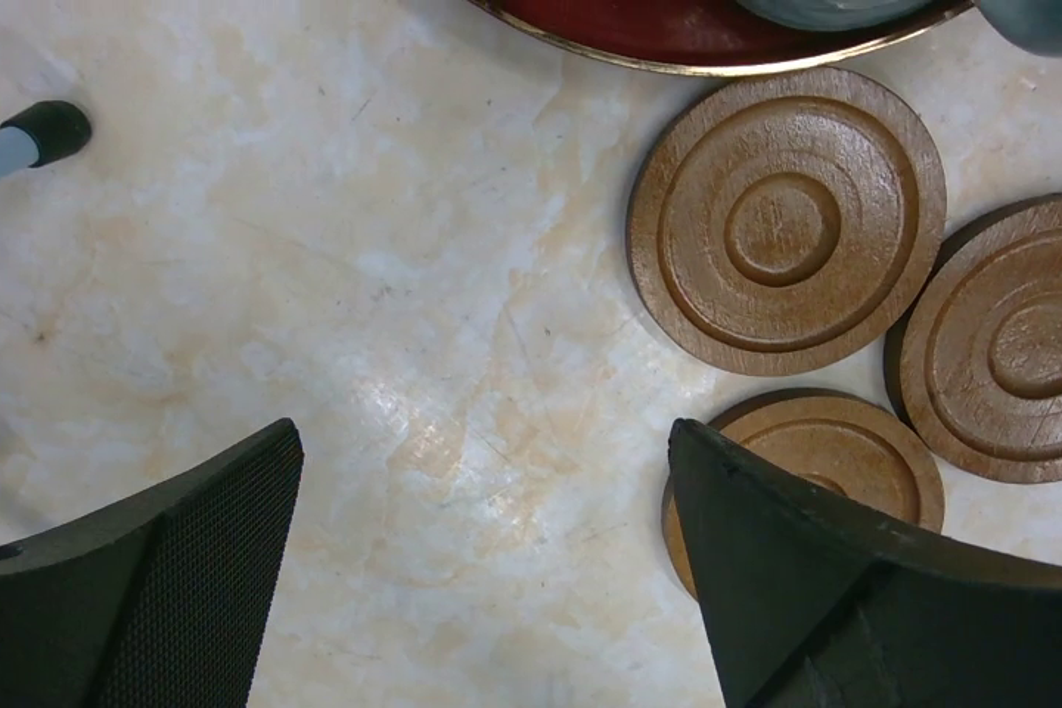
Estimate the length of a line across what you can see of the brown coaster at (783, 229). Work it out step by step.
Actual span ≈ 11.1 cm
Opposite edges: (627, 250), (945, 199)
Apparent span = sqrt((945 - 627)^2 + (250 - 199)^2) = 322 px
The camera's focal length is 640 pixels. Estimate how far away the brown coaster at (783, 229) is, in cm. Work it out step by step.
Depth = focal length * actual span / apparent span = 640 * 11.1 / 322 = 22.1 cm
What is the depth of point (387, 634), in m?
0.30
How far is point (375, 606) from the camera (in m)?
0.29
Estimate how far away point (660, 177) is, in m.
0.22
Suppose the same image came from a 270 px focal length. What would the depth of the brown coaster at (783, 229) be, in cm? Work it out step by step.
Depth = focal length * actual span / apparent span = 270 * 11.1 / 322 = 9.3 cm
